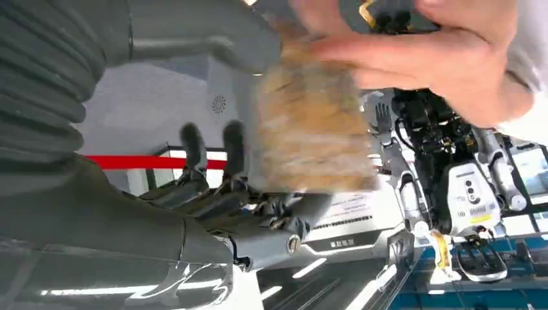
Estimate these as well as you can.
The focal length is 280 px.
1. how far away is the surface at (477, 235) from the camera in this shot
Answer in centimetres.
154.7 centimetres.
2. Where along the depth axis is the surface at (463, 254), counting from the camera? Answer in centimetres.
163.7 centimetres.
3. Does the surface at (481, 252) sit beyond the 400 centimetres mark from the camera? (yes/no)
No.
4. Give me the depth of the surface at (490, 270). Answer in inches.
59.3 inches.
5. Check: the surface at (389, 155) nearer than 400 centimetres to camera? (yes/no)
Yes.
